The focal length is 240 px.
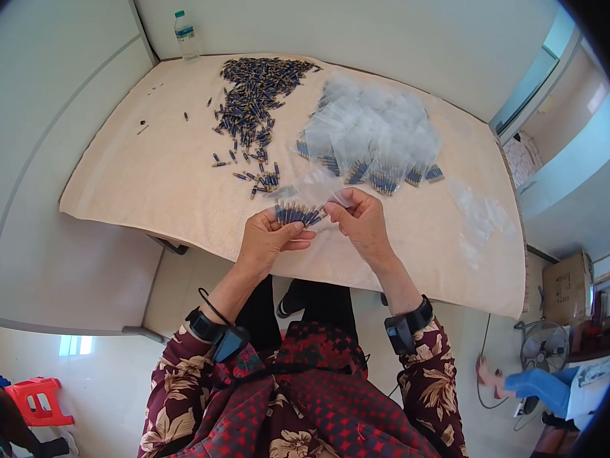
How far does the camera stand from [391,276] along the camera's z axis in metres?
0.312

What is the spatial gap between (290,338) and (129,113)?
806 millimetres

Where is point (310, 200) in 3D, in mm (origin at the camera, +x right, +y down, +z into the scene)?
(10, -54, 439)

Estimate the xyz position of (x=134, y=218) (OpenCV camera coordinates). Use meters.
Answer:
(-0.354, -0.024, 0.397)

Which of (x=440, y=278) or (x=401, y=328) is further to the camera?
(x=440, y=278)

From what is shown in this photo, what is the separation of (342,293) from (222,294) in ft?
1.509

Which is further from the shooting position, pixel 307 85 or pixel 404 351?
pixel 307 85

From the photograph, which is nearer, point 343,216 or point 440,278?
point 343,216

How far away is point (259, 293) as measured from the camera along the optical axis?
0.612 metres

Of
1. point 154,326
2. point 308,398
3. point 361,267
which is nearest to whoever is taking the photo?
point 308,398

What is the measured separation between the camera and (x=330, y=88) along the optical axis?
55.5 cm

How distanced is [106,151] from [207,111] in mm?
322

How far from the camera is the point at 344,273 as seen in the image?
399mm

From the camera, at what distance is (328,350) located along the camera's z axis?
484 mm

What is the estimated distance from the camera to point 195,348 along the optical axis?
28.9 centimetres

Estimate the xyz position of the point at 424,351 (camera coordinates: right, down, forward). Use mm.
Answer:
(195, 191, 299)

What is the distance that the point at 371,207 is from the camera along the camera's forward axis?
32.2 cm

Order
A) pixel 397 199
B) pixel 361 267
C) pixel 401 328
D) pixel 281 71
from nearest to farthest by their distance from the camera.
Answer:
pixel 401 328, pixel 361 267, pixel 397 199, pixel 281 71

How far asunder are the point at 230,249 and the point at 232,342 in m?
0.165

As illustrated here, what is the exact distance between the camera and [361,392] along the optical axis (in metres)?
0.281

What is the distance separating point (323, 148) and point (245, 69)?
0.396 meters

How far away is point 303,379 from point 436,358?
23.2 cm

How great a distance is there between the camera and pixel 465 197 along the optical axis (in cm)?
48.3
